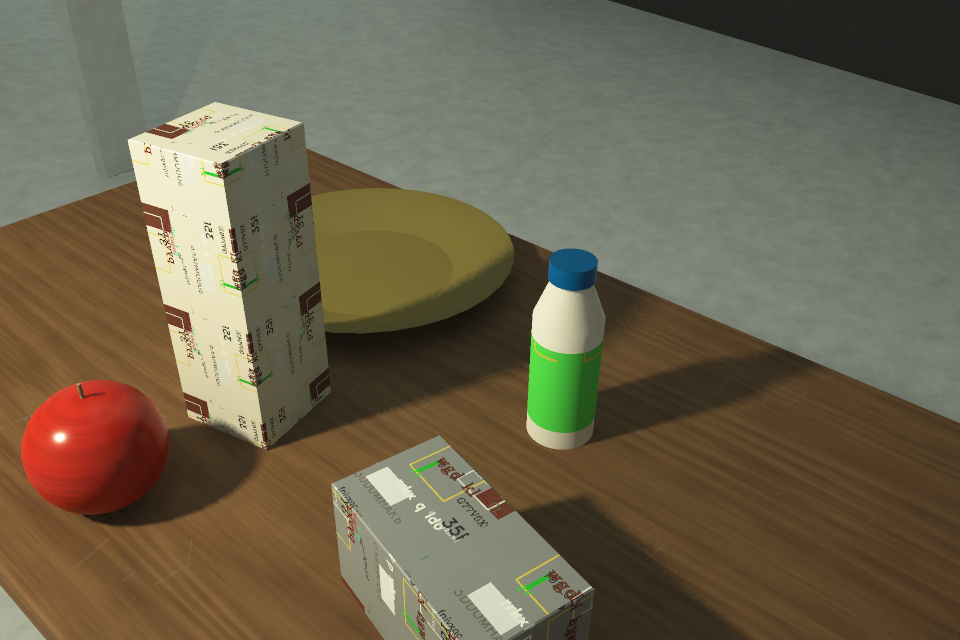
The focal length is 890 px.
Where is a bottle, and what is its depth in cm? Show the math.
Pixel: (566, 353)
Edges: (531, 346), (601, 351)
Size in pixels = √((601 - 531)² + (351 - 346)²) = 70 px
Physical size ≈ 4.5 cm
Distance from the camera = focal length · physical size / size in pixels = 890 · 4.5 / 70 = 57.2 cm
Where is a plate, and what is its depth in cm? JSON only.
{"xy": [403, 258], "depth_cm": 80.7}
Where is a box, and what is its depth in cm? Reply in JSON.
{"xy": [236, 266], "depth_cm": 51.7}
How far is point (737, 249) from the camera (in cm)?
256.4
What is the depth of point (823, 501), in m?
0.565
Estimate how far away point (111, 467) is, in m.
0.509
